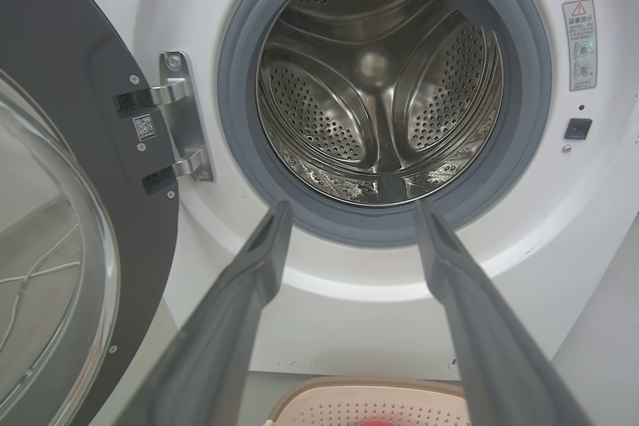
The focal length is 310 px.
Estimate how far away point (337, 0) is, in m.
0.581
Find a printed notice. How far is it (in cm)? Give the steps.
Location: (577, 9)
Endpoints: (578, 0), (585, 88)
Span in pixels = √((585 − 578)² + (88 − 0)²) = 88 px
Actual span ≈ 8.0 cm
Depth = focal length × actual span ÷ span in pixels = 310 × 8.0 ÷ 88 = 28.2 cm
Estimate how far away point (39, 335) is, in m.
0.231
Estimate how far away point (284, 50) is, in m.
0.635
